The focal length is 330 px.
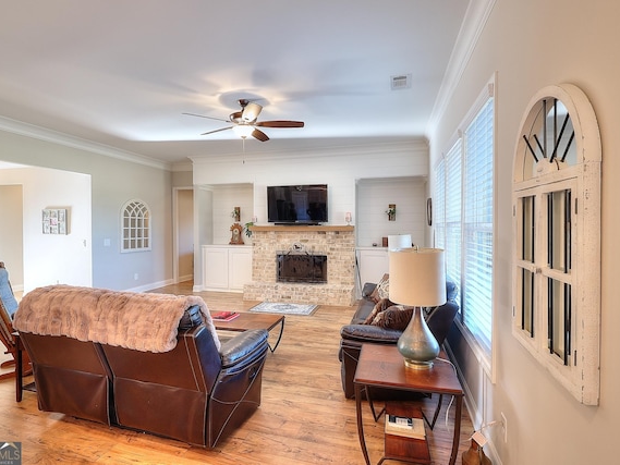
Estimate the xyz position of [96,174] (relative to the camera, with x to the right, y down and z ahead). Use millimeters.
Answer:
(-3831, -1036, 5767)

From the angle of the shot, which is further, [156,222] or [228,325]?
[156,222]

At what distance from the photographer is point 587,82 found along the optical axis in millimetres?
1044

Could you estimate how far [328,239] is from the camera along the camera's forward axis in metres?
6.12

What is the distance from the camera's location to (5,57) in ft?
8.95

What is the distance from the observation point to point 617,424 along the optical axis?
899 millimetres

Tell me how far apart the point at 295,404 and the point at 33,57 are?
3.65 metres

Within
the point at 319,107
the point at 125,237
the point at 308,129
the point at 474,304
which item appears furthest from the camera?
the point at 125,237

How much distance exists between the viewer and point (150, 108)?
3.94m

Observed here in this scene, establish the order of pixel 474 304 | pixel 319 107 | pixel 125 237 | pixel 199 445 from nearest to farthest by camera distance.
pixel 199 445 < pixel 474 304 < pixel 319 107 < pixel 125 237

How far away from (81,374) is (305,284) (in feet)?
13.8

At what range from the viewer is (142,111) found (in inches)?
159

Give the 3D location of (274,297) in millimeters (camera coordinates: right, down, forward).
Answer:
(-686, 1240, 6202)

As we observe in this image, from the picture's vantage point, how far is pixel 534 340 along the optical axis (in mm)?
1340

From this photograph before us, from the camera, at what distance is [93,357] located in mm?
2039

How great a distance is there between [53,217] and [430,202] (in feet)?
22.6

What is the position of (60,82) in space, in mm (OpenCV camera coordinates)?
(-2498, -1505, 3208)

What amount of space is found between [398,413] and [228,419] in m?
1.10

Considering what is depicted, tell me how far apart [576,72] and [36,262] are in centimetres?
834

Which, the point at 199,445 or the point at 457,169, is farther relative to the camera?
the point at 457,169

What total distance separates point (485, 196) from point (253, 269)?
4901 mm

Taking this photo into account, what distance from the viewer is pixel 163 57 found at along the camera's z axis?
2773mm

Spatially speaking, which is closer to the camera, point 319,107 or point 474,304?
point 474,304
